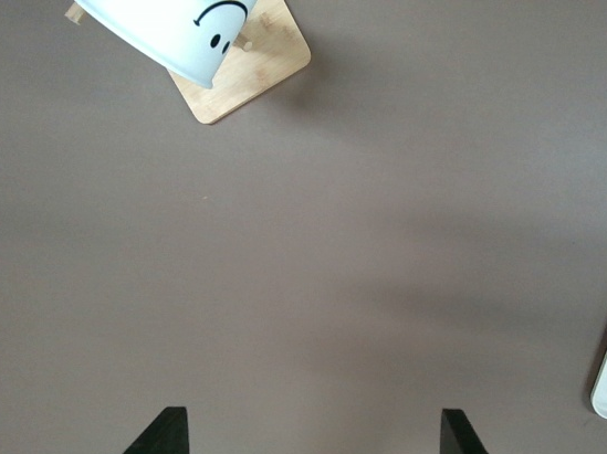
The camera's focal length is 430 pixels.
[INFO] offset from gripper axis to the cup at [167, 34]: 93 mm to the left; 193 mm up
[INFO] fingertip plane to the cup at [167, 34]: 103 mm
